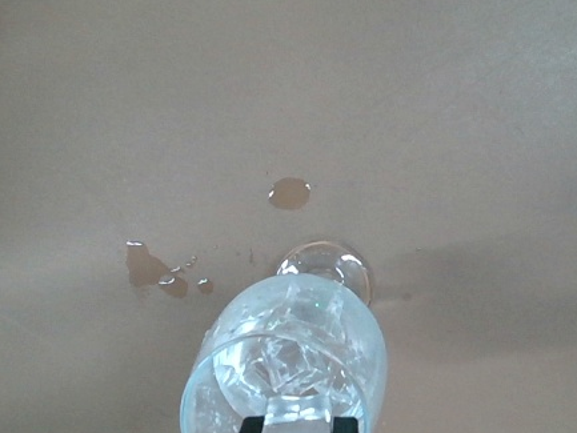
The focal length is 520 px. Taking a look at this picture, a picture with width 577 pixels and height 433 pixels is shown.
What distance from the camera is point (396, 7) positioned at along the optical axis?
33.3 centimetres

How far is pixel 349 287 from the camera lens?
35.0cm

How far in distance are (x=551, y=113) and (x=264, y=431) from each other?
0.282 meters

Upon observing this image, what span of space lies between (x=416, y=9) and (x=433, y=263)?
164 mm

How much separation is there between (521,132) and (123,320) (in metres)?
0.306

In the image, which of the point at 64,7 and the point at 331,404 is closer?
the point at 331,404

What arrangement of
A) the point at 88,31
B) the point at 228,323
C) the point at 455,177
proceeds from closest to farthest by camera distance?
the point at 228,323, the point at 455,177, the point at 88,31

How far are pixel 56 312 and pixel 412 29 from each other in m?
0.319

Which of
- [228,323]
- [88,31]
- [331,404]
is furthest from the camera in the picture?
[88,31]

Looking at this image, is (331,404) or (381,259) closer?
(331,404)

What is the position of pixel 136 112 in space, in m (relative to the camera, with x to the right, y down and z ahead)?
(-0.102, -0.070, 0.366)

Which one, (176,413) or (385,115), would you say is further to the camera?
(176,413)

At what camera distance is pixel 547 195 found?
1.074 feet

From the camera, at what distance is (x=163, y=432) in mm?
385

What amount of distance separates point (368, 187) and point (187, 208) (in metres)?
0.126

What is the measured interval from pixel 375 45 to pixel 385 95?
32 mm

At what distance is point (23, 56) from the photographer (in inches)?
14.77

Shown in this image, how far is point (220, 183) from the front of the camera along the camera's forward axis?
0.361m

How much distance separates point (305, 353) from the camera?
17.6 cm

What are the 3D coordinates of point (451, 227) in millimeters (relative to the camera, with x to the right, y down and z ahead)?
(109, 7, 339)

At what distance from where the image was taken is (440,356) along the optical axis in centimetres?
34.7

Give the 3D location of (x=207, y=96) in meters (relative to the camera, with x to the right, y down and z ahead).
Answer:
(-0.053, -0.079, 0.358)

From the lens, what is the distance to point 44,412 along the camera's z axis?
39.9 centimetres
